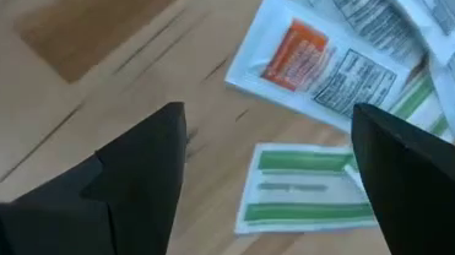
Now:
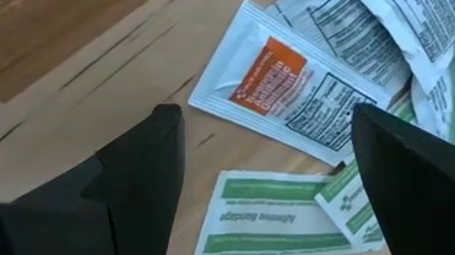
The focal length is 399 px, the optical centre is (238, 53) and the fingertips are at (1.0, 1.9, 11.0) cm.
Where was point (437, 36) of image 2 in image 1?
[450, 11]
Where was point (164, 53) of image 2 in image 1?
[203, 36]
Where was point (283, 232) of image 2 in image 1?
[316, 201]
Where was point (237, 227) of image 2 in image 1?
[273, 196]
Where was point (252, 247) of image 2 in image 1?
[287, 215]
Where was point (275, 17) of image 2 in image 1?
[298, 0]
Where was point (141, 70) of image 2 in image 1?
[184, 52]
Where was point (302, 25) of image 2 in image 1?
[323, 6]
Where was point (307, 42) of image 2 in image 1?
[328, 21]
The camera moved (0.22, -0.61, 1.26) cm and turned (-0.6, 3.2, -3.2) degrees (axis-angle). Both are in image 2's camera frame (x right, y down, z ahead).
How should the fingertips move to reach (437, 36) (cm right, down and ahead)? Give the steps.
Same point in image 1: (450, 11)
Lens distortion: small
Without the rotation = (450, 11) rotated by (0.6, -3.2, 3.2) degrees = (424, 19)
Disparity in y = 19 − 36 = -17 px
Pixels from centre = 19 − 53 = -34 px
Depth = (focal length × move down − pixels from centre × move ahead) ÷ disparity = (399 × (-0.61) − (-34) × 1.26) ÷ (-17) = (-243.39 − (-42.84)) ÷ (-17) = -200.55 ÷ (-17) = 11.8 cm
Right of the camera = (x − centre x) × depth ÷ focal length = (437 − 238) × 11.8 ÷ 399 = 5.9 cm
Down from the camera = (y − centre y) × depth ÷ focal length = (36 − 53) × 11.8 ÷ 399 = -0.5 cm
From the fingertips = (right, down, depth) − fingertips = (5.9, -0.5, 11.8) − (1.0, 1.9, 11.0) = (4.9, -2.4, 0.8) cm
If I closed now, would that point be between the fingertips? no
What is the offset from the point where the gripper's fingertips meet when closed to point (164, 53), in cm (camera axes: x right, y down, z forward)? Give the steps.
Same point in image 1: (203, 36)
Lens distortion: small
Without the rotation = (203, 36) rotated by (0.6, -3.2, 3.2) degrees = (182, 29)
Disparity in y = 29 − 53 = -24 px
Pixels from centre = 29 − 53 = -24 px
Depth = (focal length × move down − pixels from centre × move ahead) ÷ disparity = (399 × (-0.61) − (-24) × 1.26) ÷ (-24) = (-243.39 − (-30.24)) ÷ (-24) = -213.15 ÷ (-24) = 8.9 cm
Right of the camera = (x − centre x) × depth ÷ focal length = (164 − 238) × 8.9 ÷ 399 = -1.7 cm
Down from the camera = (y − centre y) × depth ÷ focal length = (53 − 53) × 8.9 ÷ 399 = 0.0 cm
From the fingertips = (right, down, depth) − fingertips = (-1.7, 0.0, 8.9) − (1.0, 1.9, 11.0) = (-2.7, -1.9, -2.1) cm
If I closed now, would that point be between the fingertips? no
